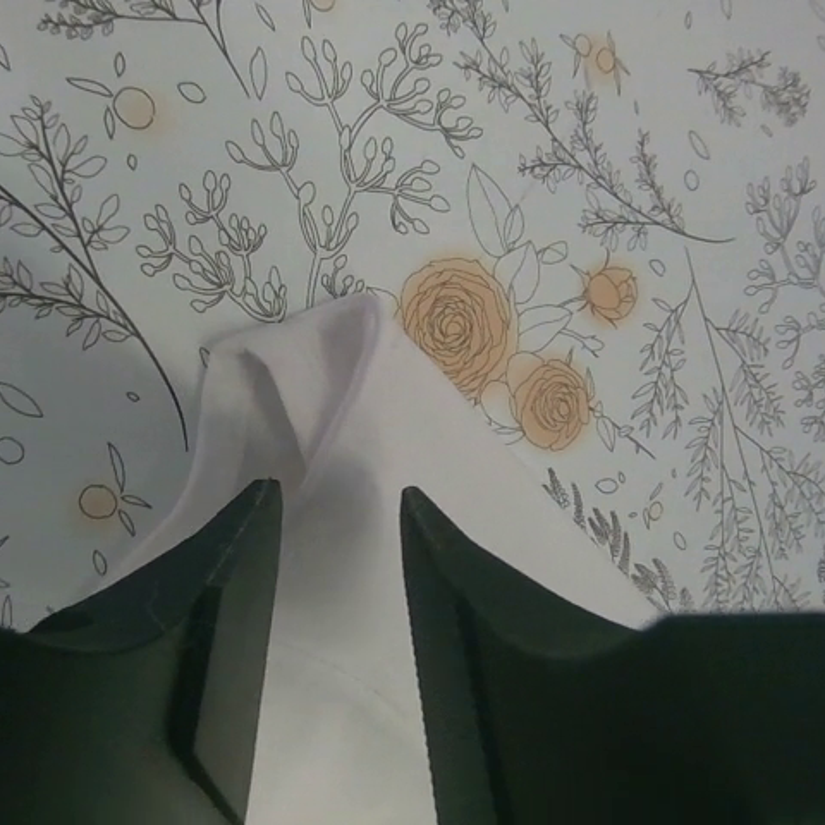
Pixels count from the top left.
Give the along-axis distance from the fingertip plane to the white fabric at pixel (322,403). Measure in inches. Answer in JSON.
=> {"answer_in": 1.1}
